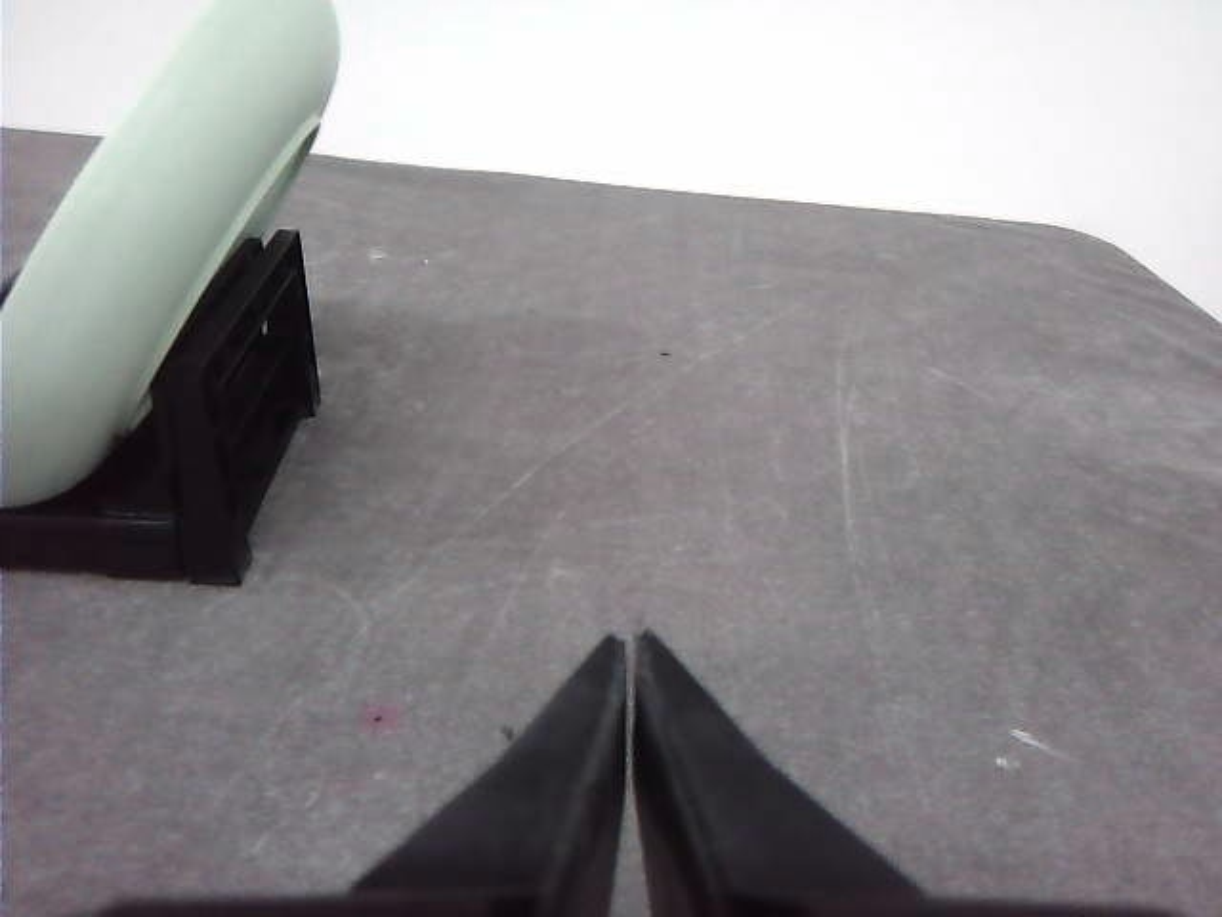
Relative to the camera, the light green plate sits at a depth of 20.6 centimetres.
